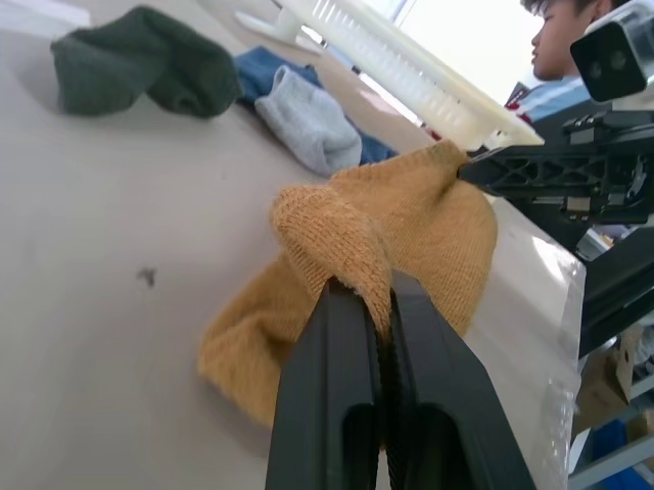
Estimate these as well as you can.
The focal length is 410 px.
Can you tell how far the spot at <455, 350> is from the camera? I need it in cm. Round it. 7cm
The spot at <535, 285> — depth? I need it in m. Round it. 0.40m
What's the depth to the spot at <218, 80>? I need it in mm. 252mm
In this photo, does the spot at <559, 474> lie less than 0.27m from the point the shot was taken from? Yep
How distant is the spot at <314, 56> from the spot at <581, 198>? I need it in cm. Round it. 50cm
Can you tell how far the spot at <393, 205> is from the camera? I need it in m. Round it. 0.17m
